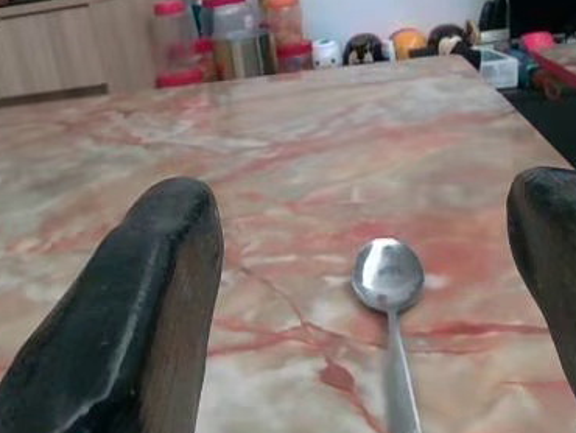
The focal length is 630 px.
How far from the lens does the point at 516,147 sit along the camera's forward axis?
56.3cm

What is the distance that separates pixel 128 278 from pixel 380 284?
29.2 cm

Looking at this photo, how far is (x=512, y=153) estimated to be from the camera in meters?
0.547

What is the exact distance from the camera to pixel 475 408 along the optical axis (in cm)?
27.7

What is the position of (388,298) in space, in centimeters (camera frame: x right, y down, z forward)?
(5.5, 4.4, 34.8)

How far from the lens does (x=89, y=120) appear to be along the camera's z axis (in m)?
0.915

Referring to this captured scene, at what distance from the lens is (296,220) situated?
1.598 ft

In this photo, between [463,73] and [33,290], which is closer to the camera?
[33,290]

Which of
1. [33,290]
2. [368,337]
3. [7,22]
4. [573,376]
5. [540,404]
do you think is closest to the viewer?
[573,376]

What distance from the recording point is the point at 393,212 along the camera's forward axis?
0.472 m

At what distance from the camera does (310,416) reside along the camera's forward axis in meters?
0.289

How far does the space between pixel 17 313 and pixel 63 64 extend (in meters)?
0.906

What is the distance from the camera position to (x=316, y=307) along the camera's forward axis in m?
0.369

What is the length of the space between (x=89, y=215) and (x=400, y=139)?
0.308 meters

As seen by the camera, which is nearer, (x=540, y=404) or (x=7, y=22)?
(x=540, y=404)

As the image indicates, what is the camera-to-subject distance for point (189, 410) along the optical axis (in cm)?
8.1

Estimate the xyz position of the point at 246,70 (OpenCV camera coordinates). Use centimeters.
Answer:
(-9.4, -33.4, 142.6)

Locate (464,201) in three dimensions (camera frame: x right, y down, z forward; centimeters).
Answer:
(13.3, -1.1, 47.0)

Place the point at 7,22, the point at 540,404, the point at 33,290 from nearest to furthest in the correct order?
the point at 540,404 < the point at 33,290 < the point at 7,22

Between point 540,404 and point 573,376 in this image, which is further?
point 540,404

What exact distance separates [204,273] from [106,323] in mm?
27

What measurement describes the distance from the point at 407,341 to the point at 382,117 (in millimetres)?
429

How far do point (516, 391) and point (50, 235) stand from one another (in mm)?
394
